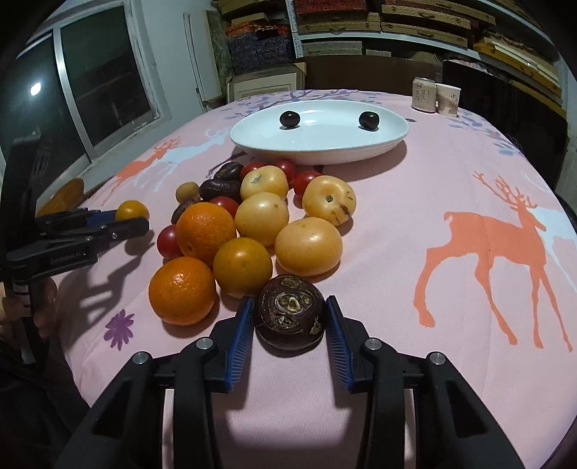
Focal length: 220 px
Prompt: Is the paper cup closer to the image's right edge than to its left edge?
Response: yes

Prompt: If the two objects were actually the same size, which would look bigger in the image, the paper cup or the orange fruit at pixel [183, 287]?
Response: the orange fruit

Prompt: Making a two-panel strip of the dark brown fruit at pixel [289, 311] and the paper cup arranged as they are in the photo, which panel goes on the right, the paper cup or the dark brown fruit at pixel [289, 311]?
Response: the paper cup

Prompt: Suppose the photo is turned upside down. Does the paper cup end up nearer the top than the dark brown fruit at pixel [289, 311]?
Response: no

